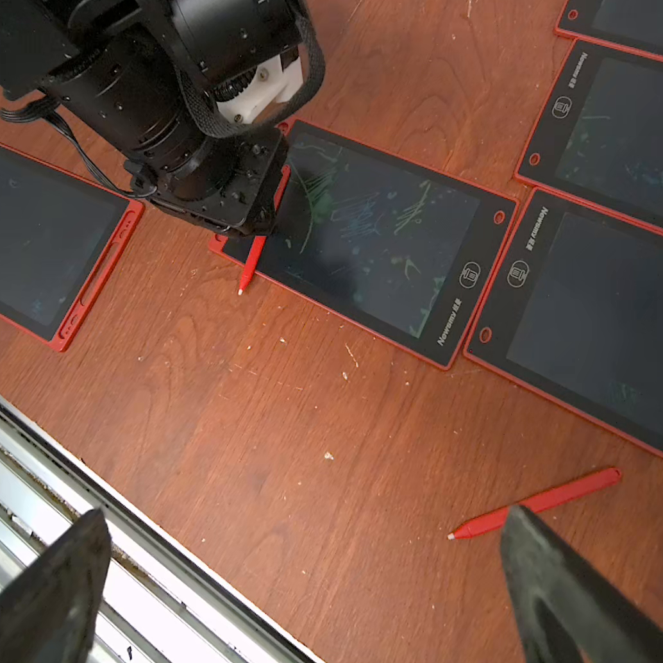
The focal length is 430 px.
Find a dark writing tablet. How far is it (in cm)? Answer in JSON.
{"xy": [386, 240], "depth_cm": 34.8}
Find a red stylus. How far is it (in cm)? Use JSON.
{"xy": [557, 496], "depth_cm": 28.0}
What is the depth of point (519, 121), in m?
0.36
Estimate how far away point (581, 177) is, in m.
0.34
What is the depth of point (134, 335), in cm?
36.0
